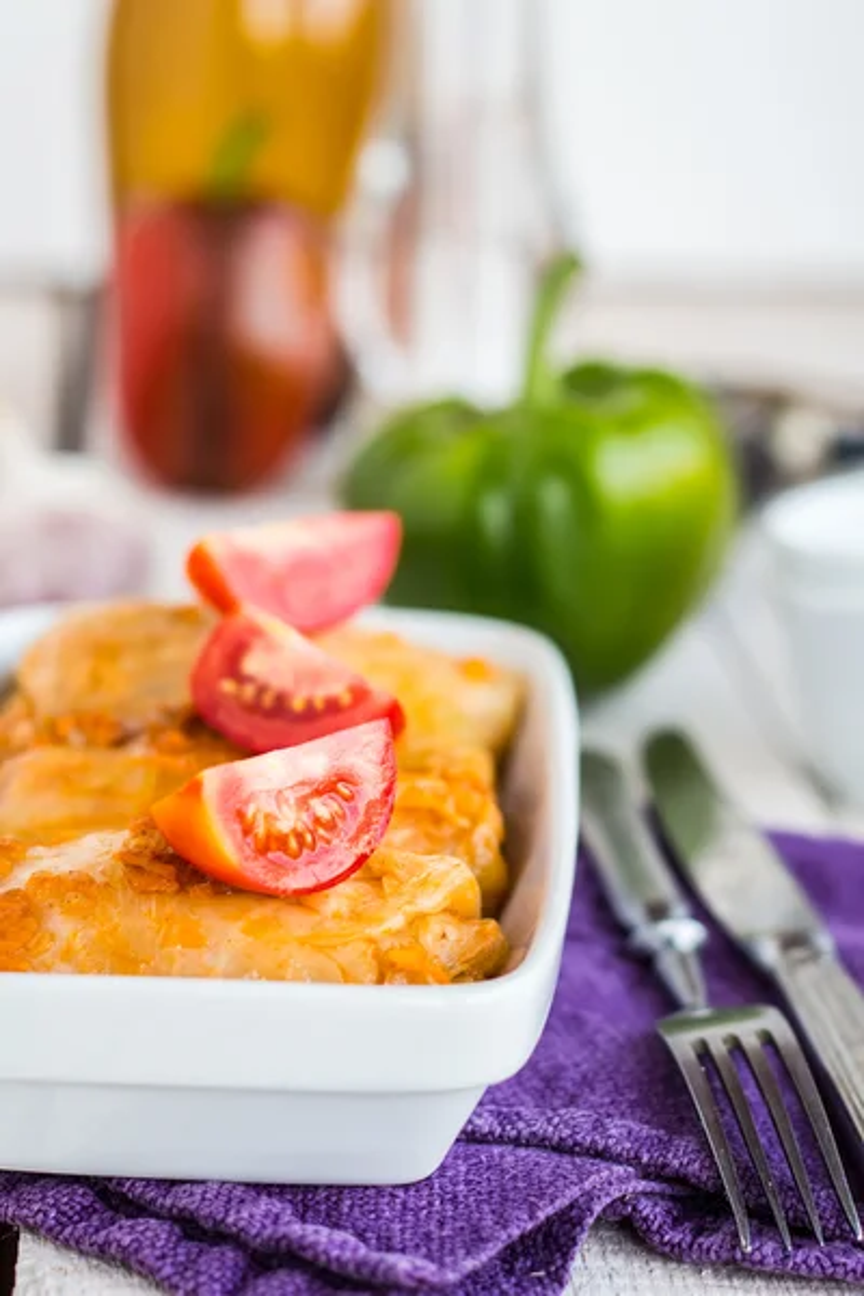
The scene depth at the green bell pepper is 63 cm.
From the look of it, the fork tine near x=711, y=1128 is 43 cm from the camera.
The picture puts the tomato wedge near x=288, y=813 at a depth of 42 cm.
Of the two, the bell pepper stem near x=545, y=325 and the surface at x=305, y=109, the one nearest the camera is the bell pepper stem near x=545, y=325.
